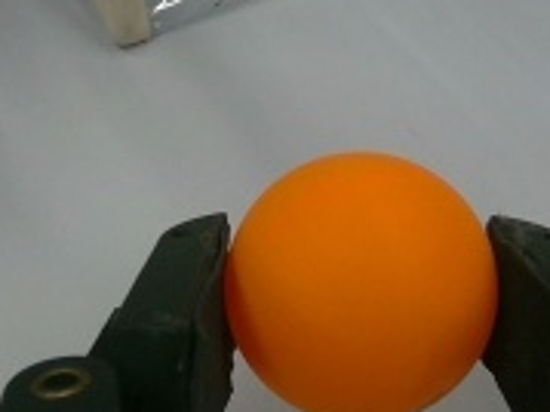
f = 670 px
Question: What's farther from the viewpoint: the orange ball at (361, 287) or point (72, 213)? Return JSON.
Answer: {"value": "point (72, 213)"}

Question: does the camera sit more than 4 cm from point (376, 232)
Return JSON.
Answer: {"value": true}

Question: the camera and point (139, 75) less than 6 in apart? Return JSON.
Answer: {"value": false}

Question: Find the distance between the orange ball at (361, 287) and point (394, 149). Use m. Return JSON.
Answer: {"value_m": 0.124}

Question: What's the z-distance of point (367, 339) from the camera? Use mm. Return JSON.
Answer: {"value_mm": 68}

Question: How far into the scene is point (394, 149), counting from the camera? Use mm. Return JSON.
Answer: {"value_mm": 187}

